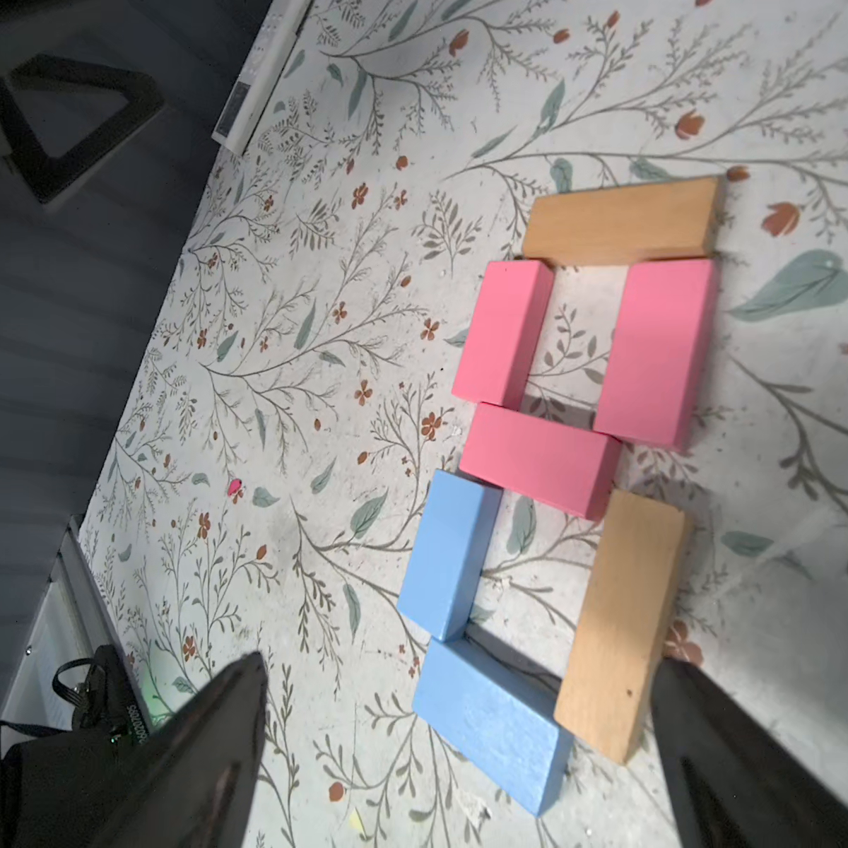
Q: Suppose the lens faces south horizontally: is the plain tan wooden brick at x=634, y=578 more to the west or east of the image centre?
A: west
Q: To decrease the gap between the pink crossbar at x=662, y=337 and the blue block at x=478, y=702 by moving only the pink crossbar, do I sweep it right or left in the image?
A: left
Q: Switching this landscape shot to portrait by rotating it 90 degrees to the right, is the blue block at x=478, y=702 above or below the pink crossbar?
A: above
